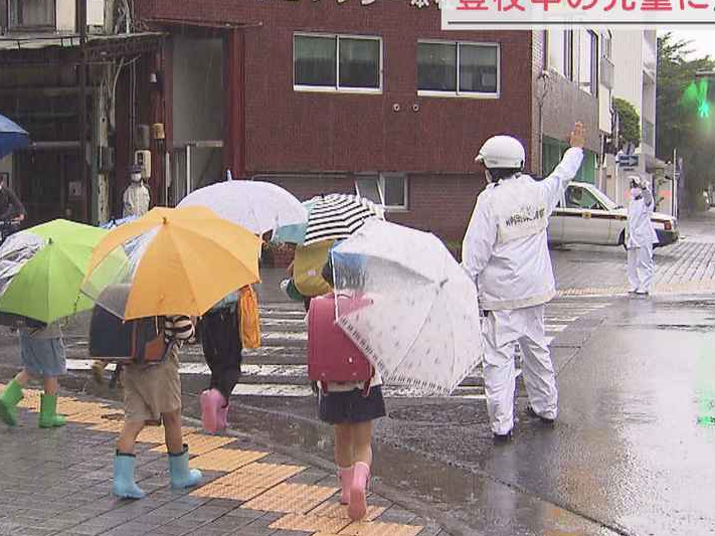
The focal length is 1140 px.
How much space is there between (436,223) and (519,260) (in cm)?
1771

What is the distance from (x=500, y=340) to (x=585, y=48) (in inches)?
734

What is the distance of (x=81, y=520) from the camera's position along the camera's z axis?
551 cm

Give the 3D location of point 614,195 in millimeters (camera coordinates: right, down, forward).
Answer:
(7449, -2103, 33586)

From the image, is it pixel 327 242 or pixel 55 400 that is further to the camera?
pixel 55 400

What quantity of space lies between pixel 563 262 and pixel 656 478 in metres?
18.6

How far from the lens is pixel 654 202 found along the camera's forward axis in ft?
57.0

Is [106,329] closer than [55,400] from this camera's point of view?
Yes

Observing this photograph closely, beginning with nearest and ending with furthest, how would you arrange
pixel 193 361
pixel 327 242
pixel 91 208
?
pixel 327 242 < pixel 193 361 < pixel 91 208

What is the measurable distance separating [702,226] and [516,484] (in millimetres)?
2407

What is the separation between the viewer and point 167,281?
5.36 metres

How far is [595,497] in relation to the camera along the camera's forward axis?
6.23 m

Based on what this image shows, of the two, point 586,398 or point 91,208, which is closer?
point 586,398

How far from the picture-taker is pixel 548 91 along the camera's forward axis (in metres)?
27.2

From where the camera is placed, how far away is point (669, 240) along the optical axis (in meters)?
22.8

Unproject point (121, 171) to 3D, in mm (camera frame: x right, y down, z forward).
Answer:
(-4905, -2005, 23394)

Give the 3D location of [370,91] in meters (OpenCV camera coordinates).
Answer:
(0.27, -3.76, 24.23)

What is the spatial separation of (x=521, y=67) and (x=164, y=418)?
67.8 ft

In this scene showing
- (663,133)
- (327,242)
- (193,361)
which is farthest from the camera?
(193,361)

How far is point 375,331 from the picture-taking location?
5260 mm

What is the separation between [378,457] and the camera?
7192 millimetres

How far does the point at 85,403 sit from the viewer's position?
867cm

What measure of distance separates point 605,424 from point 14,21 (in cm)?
1870
